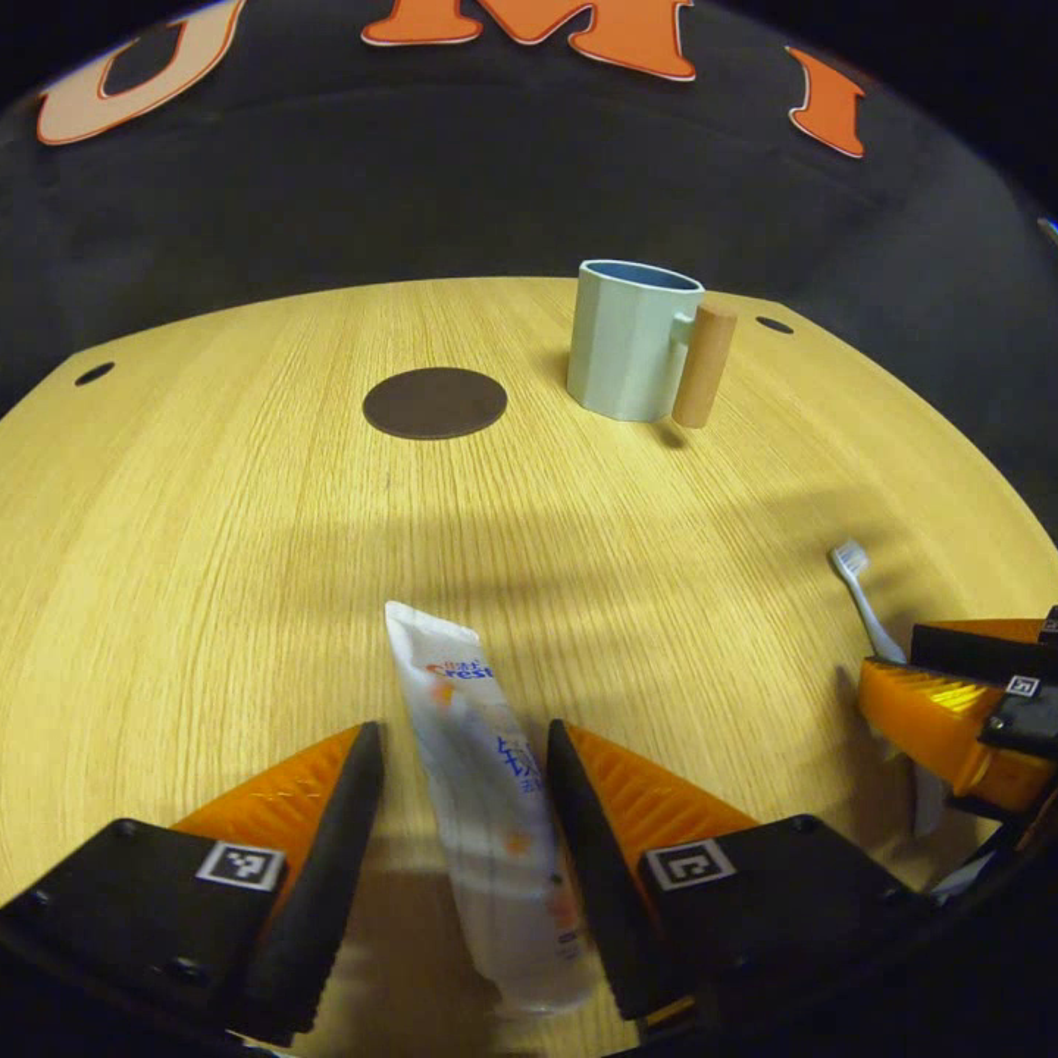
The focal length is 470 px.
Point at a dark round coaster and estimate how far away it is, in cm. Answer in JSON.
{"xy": [432, 403], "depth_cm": 29.5}
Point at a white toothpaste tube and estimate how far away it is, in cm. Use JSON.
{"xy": [482, 794], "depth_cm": 12.1}
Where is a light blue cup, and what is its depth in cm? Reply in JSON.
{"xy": [625, 343], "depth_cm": 24.2}
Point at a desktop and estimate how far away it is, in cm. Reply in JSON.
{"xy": [137, 559], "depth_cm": 21.2}
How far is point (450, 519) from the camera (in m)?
0.226
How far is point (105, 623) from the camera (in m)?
0.184
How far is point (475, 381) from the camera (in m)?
0.314
